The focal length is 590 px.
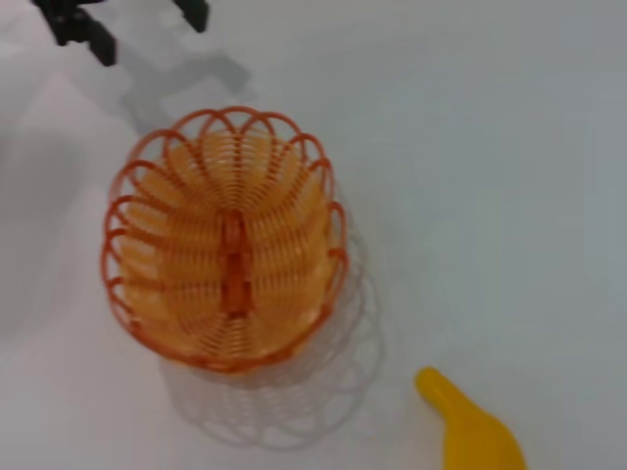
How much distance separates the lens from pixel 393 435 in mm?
277

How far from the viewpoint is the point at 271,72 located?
0.477 meters

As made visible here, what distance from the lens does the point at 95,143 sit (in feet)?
1.422

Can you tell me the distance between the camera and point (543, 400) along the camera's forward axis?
0.929ft

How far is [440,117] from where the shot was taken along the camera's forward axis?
42.7 centimetres

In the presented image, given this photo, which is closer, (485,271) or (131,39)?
(485,271)

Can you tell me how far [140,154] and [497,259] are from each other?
0.824 feet

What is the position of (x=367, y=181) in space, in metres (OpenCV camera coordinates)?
(0.032, -0.036, 0.389)

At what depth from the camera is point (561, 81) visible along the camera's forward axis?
443 mm

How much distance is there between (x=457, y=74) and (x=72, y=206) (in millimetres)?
295

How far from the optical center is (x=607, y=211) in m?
0.357

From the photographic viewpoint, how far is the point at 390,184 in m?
0.385

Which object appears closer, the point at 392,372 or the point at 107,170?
the point at 392,372

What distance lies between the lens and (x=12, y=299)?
34.5 cm

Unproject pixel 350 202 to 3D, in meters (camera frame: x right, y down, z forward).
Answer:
(0.019, -0.022, 0.377)

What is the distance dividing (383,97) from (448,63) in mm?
66

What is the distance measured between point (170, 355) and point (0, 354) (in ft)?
0.364

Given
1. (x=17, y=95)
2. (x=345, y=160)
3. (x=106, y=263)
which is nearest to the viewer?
(x=106, y=263)

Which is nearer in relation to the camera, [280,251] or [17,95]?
[280,251]

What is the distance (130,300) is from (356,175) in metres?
0.167

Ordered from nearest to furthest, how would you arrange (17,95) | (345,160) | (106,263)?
(106,263) < (345,160) < (17,95)

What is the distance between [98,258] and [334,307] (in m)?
0.149

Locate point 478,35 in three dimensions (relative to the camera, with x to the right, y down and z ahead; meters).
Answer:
(0.130, -0.165, 0.491)
